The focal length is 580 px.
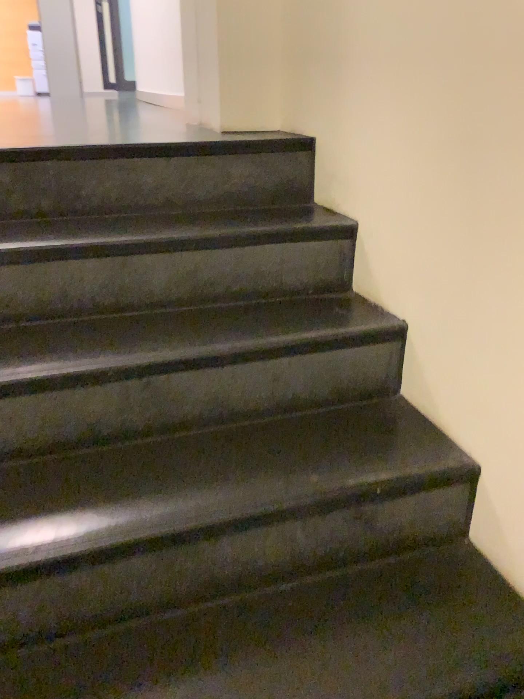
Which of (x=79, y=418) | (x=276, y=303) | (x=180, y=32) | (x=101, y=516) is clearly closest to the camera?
(x=101, y=516)

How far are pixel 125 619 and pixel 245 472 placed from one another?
1.00 ft

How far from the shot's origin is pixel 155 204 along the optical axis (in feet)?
4.84

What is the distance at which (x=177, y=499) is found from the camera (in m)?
0.97

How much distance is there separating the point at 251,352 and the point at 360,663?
1.86 feet

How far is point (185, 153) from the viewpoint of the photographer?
1.48m

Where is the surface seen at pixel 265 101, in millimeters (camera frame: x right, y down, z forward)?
(12, -726, 1750)

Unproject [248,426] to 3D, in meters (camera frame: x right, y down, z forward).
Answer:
(-0.03, 0.17, 1.17)

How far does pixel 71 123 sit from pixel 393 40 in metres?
1.57

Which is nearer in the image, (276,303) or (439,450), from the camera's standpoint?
(439,450)

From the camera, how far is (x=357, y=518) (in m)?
1.02

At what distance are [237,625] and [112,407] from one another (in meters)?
0.44

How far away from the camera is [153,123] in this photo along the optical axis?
2.09m

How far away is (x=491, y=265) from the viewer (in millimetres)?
942

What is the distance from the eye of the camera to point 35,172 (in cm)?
137

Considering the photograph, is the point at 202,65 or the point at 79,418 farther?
the point at 202,65

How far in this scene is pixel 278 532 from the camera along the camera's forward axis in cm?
96

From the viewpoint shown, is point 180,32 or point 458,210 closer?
point 458,210

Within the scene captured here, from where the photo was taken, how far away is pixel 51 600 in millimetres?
884

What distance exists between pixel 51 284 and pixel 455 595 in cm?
98

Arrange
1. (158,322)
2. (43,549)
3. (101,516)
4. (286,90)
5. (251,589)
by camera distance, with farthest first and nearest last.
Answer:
(286,90), (158,322), (251,589), (101,516), (43,549)

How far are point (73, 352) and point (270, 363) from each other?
38 centimetres

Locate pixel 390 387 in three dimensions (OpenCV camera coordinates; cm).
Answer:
(28, 10, 127)
